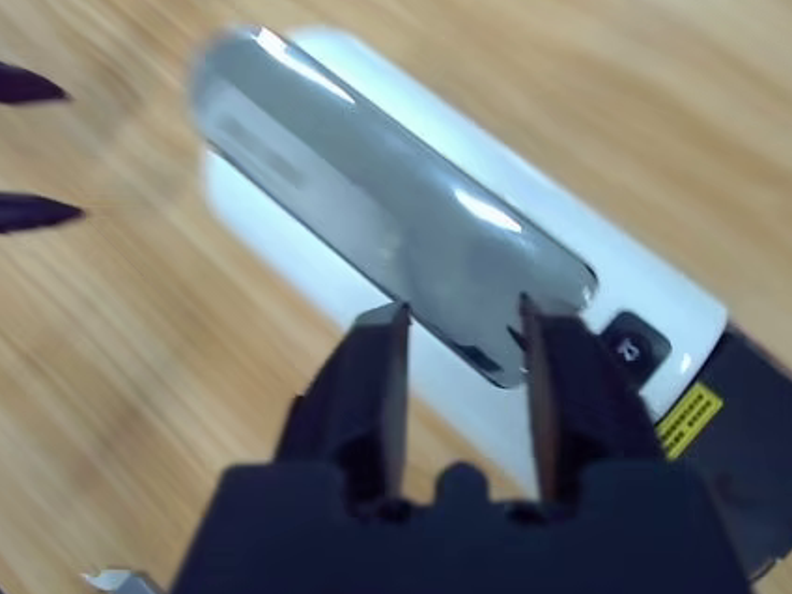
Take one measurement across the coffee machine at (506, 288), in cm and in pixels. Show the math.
True span ≈ 9.3 cm
Edge pixels: (425, 401), (573, 195)
Span in pixels = √((573 - 425)² + (401 - 195)²) = 254 px
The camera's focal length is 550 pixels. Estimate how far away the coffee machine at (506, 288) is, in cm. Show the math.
Distance = focal length · true span / span in pixels = 550 · 9.3 / 254 = 20.1 cm
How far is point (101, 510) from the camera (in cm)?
44.3
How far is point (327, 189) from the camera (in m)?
0.19
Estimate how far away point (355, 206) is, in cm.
19.1
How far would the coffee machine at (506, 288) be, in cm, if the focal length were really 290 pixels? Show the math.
Distance = focal length · true span / span in pixels = 290 · 9.3 / 254 = 10.6 cm
